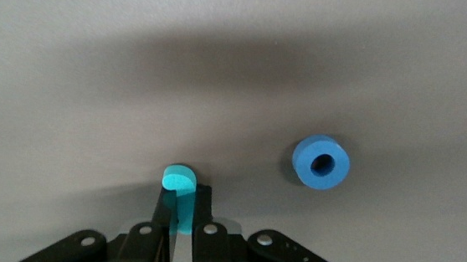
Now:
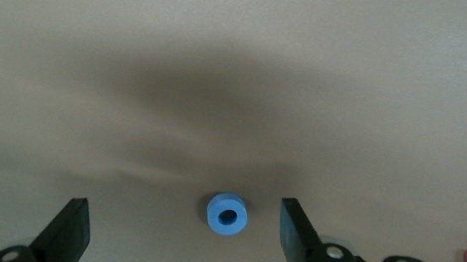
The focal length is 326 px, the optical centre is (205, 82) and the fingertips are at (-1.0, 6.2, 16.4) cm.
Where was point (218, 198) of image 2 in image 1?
[300, 147]
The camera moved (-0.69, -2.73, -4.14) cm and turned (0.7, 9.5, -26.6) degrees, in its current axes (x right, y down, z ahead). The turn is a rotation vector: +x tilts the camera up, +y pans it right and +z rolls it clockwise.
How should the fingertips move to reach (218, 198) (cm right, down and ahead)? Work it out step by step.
In image 1: (300, 147)
Lens distortion: small
Without the rotation = (300, 147) rotated by (-0.7, -9.5, 26.6) degrees = (207, 172)
Parallax in y = 172 − 198 = -26 px
Pixels from centre = 172 − 82 = 90 px
Depth = (focal length × move down − pixels from centre × move ahead) / parallax = (326 × (-2.73) − 90 × (-4.14)) / (-26) = (-889.98 − (-372.6)) / (-26) = -517.38 / (-26) = 19.9 cm
Right of the camera = (x − centre x) × depth / focal length = (218 − 205) × 19.9 / 326 = 0.8 cm
Down from the camera = (y − centre y) × depth / focal length = (198 − 82) × 19.9 / 326 = 7.1 cm
From the fingertips = (right, down, depth) − fingertips = (0.8, 7.1, 19.9) − (-1.0, 6.2, 16.4) = (1.8, 0.9, 3.5) cm
If I closed now, would that point be between the fingertips? no
